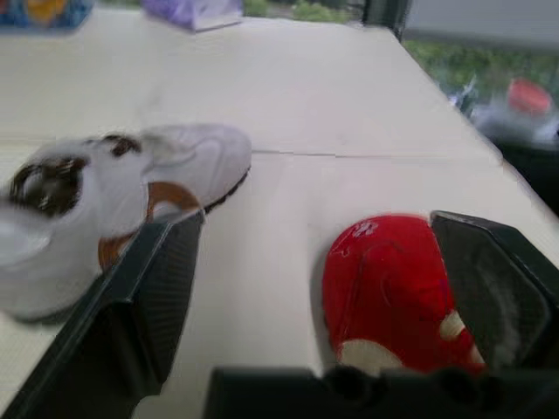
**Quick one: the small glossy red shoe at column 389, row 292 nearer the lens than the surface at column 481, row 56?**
yes

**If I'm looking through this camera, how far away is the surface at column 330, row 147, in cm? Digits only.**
24

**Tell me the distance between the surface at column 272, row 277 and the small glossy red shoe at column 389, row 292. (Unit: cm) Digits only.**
5

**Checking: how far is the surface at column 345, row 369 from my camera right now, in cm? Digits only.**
5

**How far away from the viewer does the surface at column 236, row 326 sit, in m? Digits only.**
0.14

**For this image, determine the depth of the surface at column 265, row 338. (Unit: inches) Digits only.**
5

